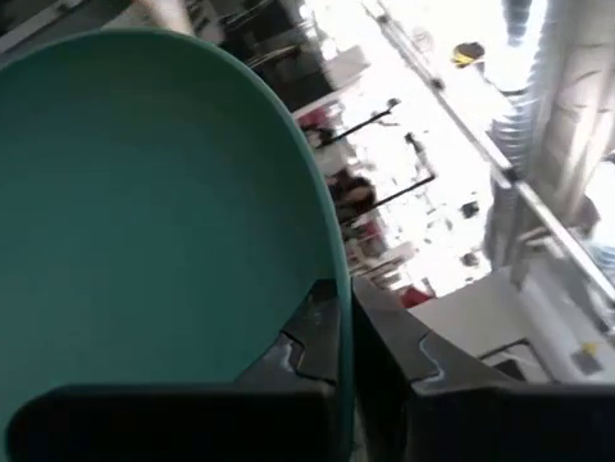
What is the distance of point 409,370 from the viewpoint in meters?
0.061

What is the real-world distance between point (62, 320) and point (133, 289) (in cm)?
3.3

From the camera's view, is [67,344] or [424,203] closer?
[67,344]

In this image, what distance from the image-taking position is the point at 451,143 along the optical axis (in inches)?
167.40

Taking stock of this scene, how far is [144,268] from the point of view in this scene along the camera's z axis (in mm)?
159

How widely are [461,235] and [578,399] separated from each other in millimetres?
4679

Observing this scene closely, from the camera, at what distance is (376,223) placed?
441.3 cm

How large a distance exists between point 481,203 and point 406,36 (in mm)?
1818

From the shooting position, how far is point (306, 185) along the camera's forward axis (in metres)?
0.129

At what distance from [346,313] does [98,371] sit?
0.384 feet

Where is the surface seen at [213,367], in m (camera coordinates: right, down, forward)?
(-0.033, 0.047, 0.142)

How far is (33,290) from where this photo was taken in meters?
0.165

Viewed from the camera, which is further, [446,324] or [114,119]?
[446,324]

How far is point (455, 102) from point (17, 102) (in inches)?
167.91

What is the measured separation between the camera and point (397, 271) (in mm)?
4481

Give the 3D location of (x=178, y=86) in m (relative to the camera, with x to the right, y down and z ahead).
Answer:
(-0.048, -0.053, 0.153)

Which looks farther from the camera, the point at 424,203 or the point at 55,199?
the point at 424,203

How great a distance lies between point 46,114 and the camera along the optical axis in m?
0.166

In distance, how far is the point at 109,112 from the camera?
0.163 meters

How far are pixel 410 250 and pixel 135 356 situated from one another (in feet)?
14.620

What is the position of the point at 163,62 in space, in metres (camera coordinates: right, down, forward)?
(-0.053, -0.062, 0.152)
